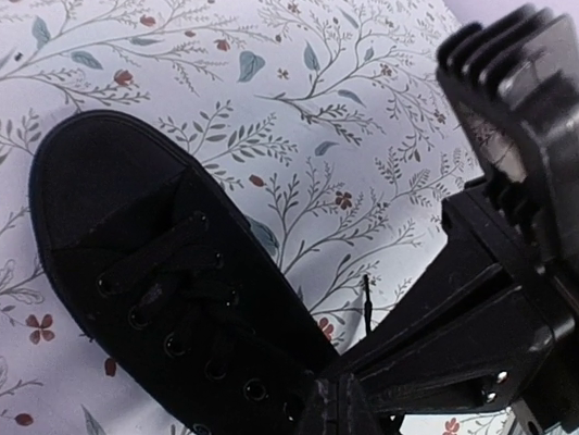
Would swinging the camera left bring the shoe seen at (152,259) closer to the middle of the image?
yes
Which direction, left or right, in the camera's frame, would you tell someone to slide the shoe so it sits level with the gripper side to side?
right
